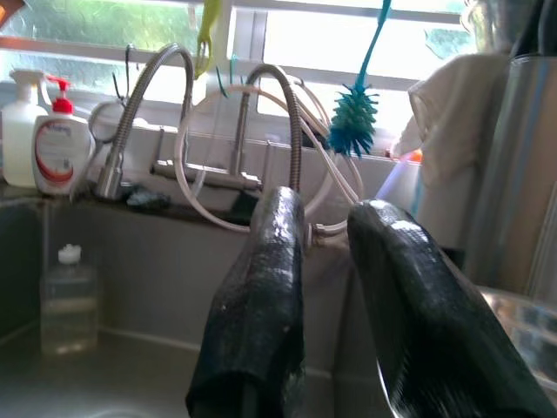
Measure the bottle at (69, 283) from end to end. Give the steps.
Physical span: about 16.7 cm
Edges: (69, 245), (69, 353)
Span in the image = 353 - 245 = 108 px
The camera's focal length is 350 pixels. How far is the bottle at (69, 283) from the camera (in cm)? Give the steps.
Depth = focal length * physical span / span in the image = 350 * 16.7 / 108 = 54.1 cm
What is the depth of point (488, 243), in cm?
33.6
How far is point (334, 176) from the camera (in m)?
0.495
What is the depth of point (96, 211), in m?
0.560
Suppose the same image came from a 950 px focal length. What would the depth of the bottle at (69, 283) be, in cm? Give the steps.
Depth = focal length * physical span / span in the image = 950 * 16.7 / 108 = 146.9 cm
